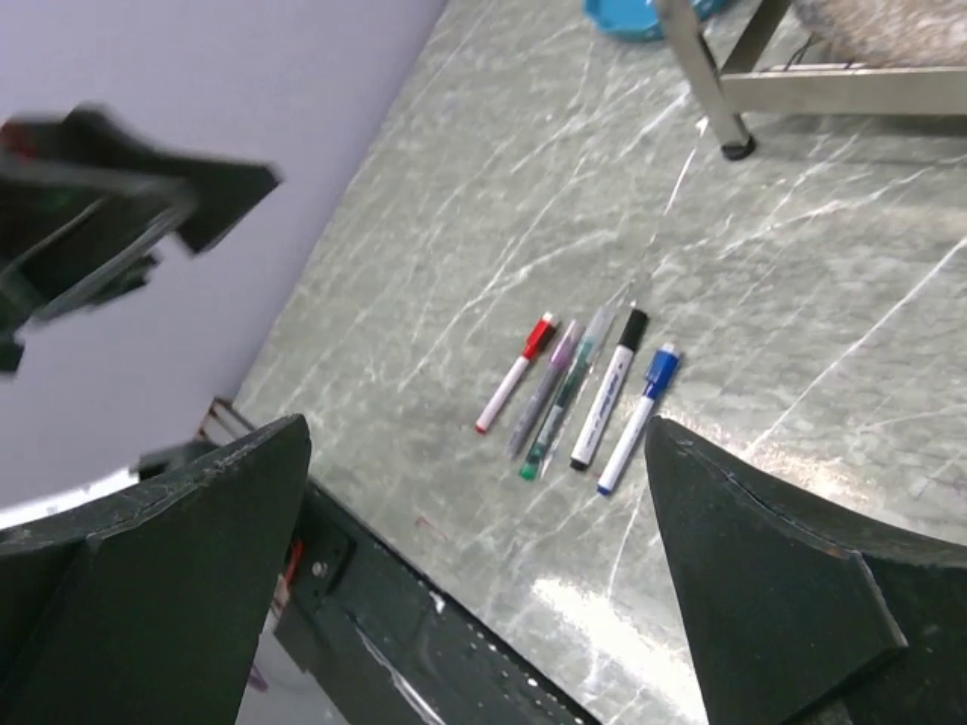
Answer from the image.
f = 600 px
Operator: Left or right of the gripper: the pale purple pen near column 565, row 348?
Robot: Right.
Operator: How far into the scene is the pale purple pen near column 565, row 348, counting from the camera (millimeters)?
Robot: Around 461 mm.
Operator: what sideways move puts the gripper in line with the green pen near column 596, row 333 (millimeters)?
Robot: Right 79 mm.
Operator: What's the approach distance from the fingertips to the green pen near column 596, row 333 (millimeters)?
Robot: Around 221 mm.
